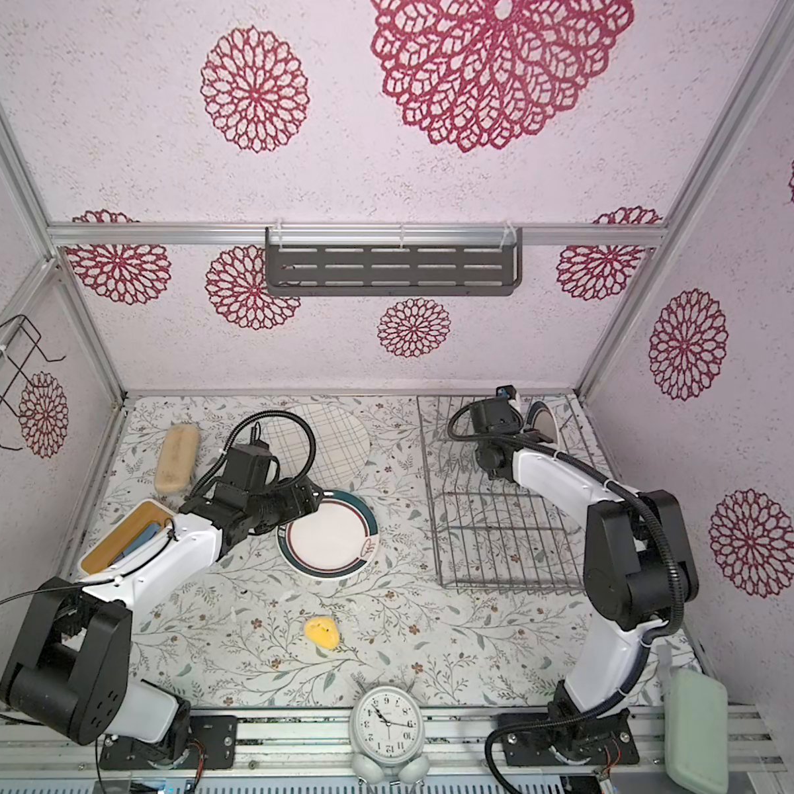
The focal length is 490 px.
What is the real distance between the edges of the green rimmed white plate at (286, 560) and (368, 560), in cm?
15.5
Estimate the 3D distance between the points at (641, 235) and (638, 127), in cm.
20.0
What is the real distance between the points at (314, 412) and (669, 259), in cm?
79.5
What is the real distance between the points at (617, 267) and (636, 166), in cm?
20.8
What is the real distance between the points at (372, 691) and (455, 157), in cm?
89.8
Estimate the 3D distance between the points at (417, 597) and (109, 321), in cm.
88.4
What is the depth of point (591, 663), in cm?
61.1
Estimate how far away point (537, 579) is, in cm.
91.1
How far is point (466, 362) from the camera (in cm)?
122.8
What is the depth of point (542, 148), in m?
0.844
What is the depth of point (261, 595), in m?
0.909
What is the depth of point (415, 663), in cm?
83.5
